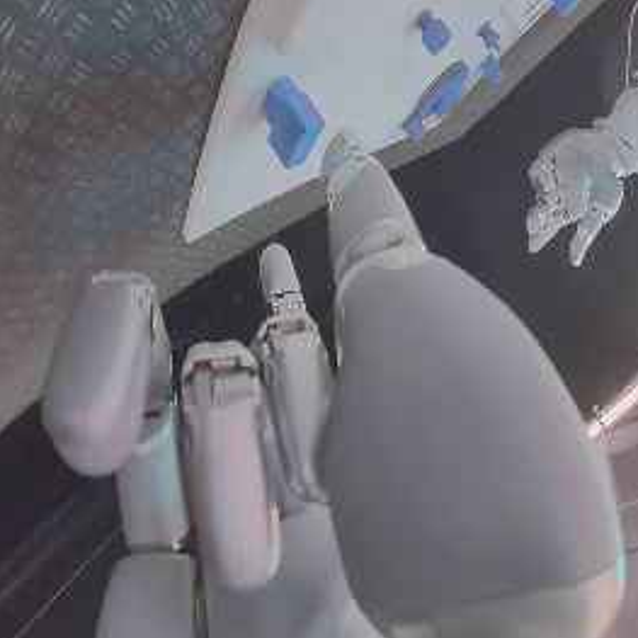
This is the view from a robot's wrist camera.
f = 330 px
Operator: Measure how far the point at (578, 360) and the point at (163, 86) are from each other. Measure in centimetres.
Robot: 136.9 cm
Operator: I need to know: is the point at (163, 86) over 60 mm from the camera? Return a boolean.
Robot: True
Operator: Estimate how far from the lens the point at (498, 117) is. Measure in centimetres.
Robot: 88.8 cm
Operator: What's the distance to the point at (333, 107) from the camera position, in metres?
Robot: 0.182 m
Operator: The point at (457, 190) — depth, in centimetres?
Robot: 100.4 cm
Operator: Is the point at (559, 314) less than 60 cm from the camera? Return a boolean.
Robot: False
